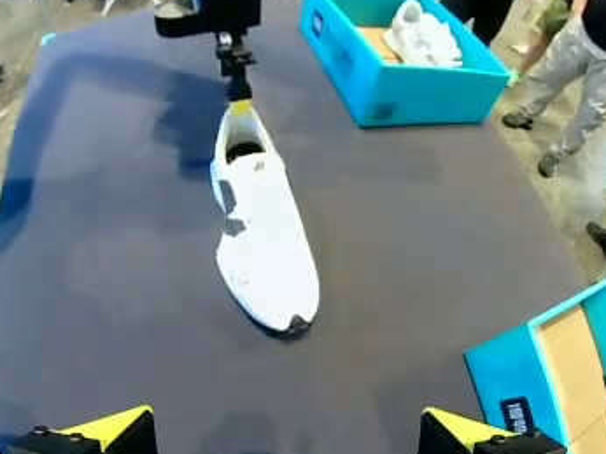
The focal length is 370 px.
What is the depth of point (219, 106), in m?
0.589
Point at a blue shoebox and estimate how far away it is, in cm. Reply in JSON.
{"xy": [380, 93], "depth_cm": 52.8}
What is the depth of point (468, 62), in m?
0.608
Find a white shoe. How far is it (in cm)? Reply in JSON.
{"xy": [263, 256], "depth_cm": 40.4}
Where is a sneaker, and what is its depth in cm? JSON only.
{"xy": [552, 160], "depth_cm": 167.5}
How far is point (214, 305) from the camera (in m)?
0.453
